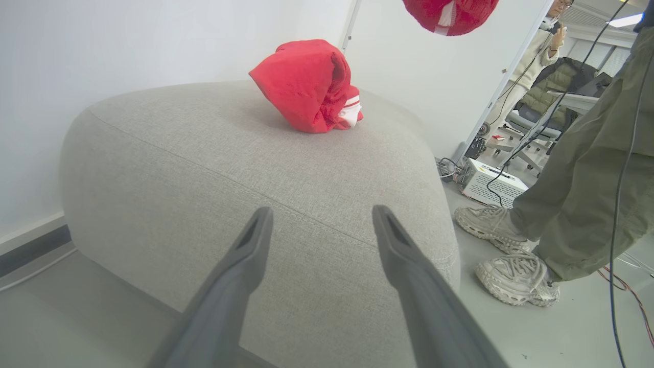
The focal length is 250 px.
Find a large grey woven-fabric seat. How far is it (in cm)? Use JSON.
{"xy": [255, 163], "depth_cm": 28.6}
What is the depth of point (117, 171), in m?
0.280
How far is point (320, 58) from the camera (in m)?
0.308
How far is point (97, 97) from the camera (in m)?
0.440
